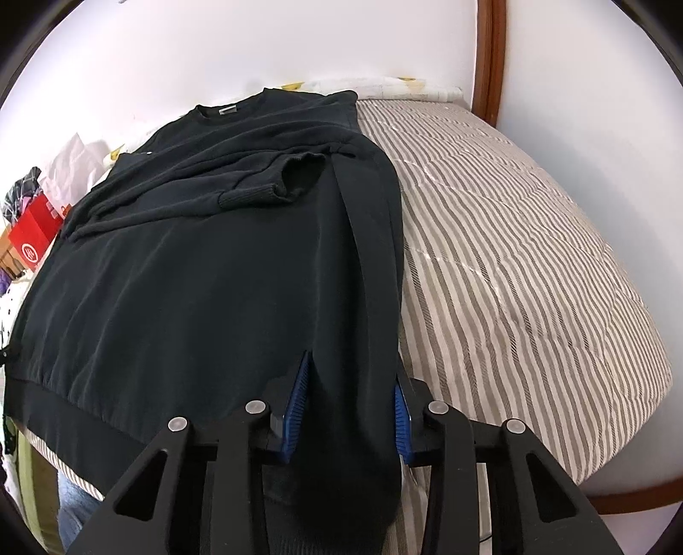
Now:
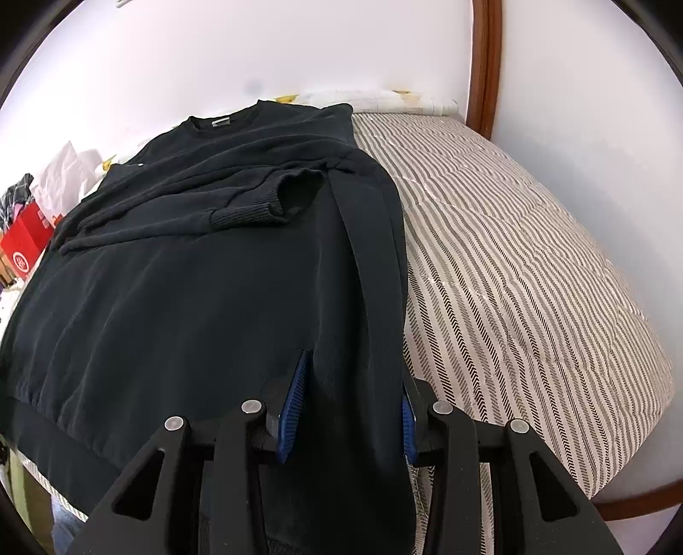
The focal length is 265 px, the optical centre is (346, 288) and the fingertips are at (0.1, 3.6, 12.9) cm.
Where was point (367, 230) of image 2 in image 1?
[364, 207]
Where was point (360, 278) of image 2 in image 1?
[359, 257]
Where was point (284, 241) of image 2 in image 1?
[287, 220]
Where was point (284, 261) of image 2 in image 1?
[287, 237]
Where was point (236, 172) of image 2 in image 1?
[243, 157]
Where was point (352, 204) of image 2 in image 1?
[352, 186]
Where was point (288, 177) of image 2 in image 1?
[292, 161]
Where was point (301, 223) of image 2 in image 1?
[304, 203]
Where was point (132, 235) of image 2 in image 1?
[143, 218]
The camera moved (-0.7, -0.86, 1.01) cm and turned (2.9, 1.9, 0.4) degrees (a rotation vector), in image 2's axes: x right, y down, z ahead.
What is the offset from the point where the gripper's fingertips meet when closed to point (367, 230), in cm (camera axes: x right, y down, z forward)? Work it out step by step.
Match in image 1: (364, 207)
Lens distortion: small
With the camera's turn undone = (364, 207) rotated by (-2.9, -1.9, -0.4) degrees = (354, 221)
Shift in x = 354 - 367 = -13 px
Pixels from centre = 354 - 346 = 8 px
Depth = (focal length * move right - pixels from centre * move ahead) / shift = (265 * (-0.7) - 8 * 1.01) / (-13) = (-185.5 - 8.08) / (-13) = -193.58 / (-13) = 14.9 cm
Right of the camera = (x - centre x) * depth / focal length = (367 - 346) * 14.9 / 265 = 1.2 cm
Down from the camera = (y - centre y) * depth / focal length = (230 - 288) * 14.9 / 265 = -3.3 cm
From the fingertips = (right, down, depth) - fingertips = (1.2, -3.3, 14.9) - (0.1, 3.6, 12.9) = (1.1, -6.9, 2.0) cm
If I closed now, would that point be between the fingertips? no
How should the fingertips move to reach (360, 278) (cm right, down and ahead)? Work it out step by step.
Match in image 1: (359, 257)
Lens distortion: too large to triangulate
Depth: about 13.5 cm
Right of the camera = (x - centre x) * depth / focal length = (360 - 346) * 13.5 / 265 = 0.7 cm
Down from the camera = (y - centre y) * depth / focal length = (278 - 288) * 13.5 / 265 = -0.5 cm
From the fingertips = (right, down, depth) - fingertips = (0.7, -0.5, 13.5) - (0.1, 3.6, 12.9) = (0.6, -4.1, 0.6) cm
If I closed now, would that point be between the fingertips? no
